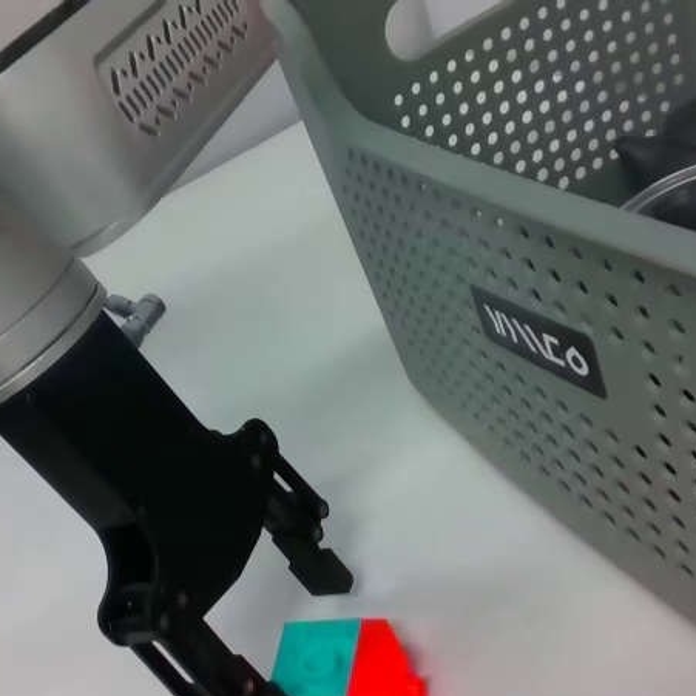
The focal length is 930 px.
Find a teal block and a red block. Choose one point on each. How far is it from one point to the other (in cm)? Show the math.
Teal block: pixel (315, 655), depth ~ 32.8 cm
Red block: pixel (388, 693), depth ~ 30.0 cm
Offset in the image plane ~ 2.2 cm
Depth offset = 32.8 - 30.0 = 2.8 cm
Distance = sqrt(offset in the image plane**2 + depth offset**2) = sqrt(2.2**2 + 2.8**2) = 3.6 cm
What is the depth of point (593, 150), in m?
0.457
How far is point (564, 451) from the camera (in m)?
0.292
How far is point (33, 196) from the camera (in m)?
0.221
